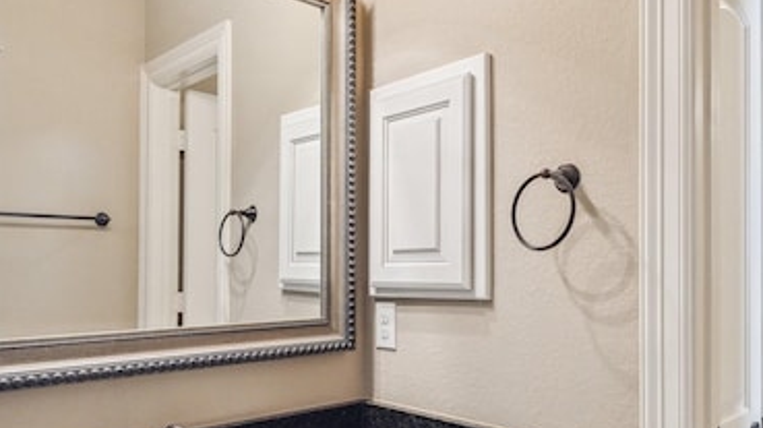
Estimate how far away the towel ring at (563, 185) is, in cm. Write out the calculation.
Endpoints: (544, 168), (544, 252)
True size ≈ 16.3 cm
Apparent size = 252 - 168 = 84 px
Focal length ≈ 640 px
Depth = focal length * true size / apparent size = 640 * 16.3 / 84 = 124.2 cm
